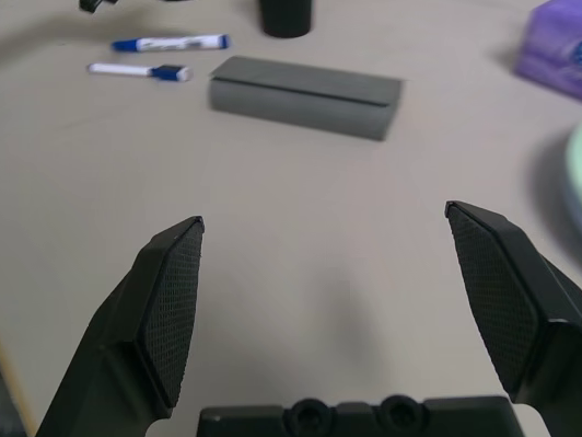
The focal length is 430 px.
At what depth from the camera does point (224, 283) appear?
24.0 cm

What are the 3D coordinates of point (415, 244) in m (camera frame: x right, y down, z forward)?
(0.074, 0.016, 0.256)

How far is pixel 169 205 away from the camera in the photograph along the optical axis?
0.929ft

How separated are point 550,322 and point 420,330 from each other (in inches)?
5.81

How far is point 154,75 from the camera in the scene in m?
0.413

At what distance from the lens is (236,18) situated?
520 mm

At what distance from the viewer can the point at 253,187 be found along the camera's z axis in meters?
0.294

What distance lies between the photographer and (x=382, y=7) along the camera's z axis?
0.515m

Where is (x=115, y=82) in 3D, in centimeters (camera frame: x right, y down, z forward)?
(-17.0, -13.2, 41.0)

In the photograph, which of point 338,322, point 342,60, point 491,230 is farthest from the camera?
point 342,60

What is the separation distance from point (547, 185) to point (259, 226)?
19.7cm

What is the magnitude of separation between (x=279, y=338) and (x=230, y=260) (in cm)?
5.8

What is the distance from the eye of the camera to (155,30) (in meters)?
0.501

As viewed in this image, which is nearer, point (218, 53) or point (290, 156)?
point (290, 156)

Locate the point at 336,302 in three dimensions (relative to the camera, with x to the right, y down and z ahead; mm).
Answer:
(24, 45, 229)

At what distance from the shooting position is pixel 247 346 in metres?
0.213

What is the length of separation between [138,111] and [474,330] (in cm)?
30.9

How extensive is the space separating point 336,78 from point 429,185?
4.60 inches

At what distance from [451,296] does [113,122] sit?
29.5 centimetres

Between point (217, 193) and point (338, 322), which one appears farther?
point (217, 193)

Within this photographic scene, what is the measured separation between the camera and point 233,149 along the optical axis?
1.069 feet

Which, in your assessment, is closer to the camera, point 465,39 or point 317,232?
point 317,232

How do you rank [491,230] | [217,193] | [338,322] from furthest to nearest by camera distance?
1. [217,193]
2. [338,322]
3. [491,230]
